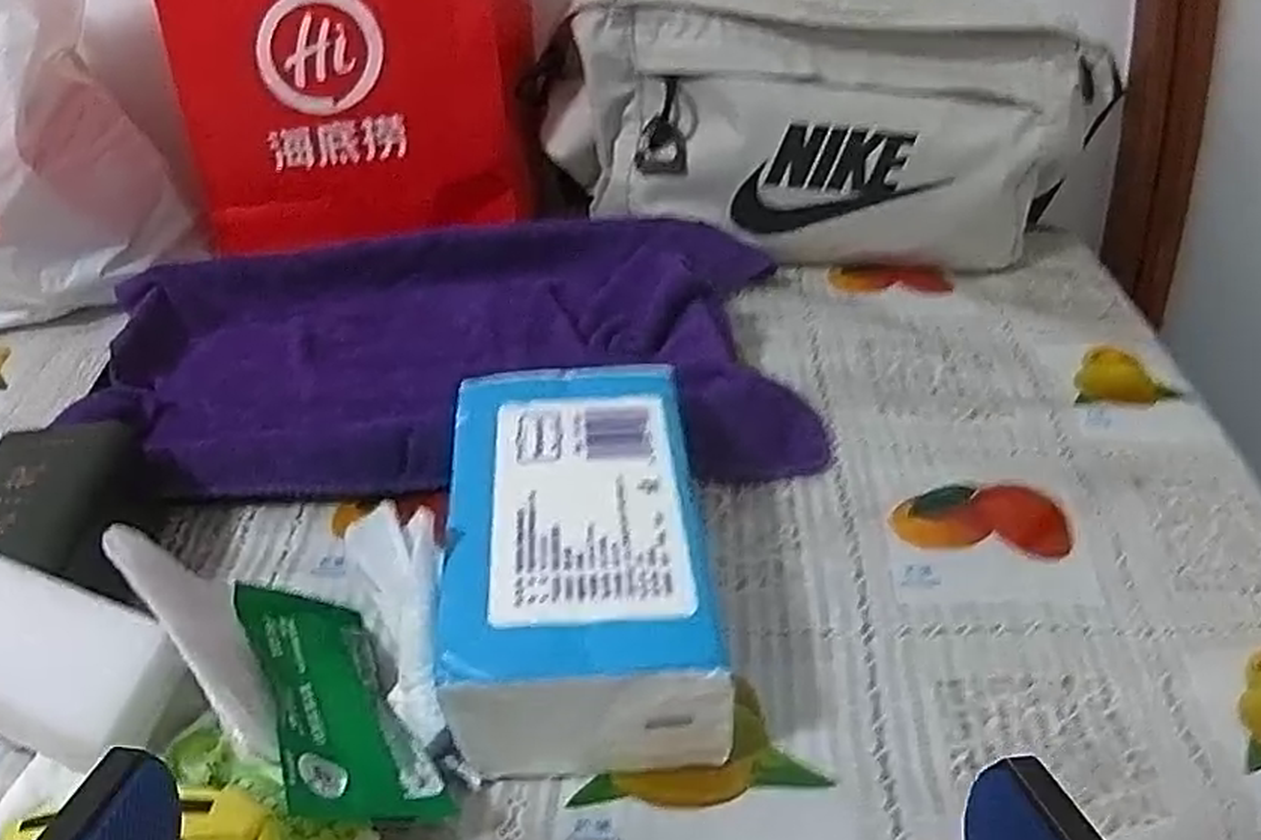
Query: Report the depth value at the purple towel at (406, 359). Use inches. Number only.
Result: 19.9
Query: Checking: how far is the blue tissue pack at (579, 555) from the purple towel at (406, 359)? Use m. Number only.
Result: 0.244
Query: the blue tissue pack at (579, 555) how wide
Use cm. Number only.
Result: 8.9
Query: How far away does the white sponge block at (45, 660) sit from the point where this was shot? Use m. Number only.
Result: 0.254
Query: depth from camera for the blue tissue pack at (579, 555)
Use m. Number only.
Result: 0.302
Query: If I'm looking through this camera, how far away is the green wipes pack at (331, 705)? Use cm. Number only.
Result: 29.6
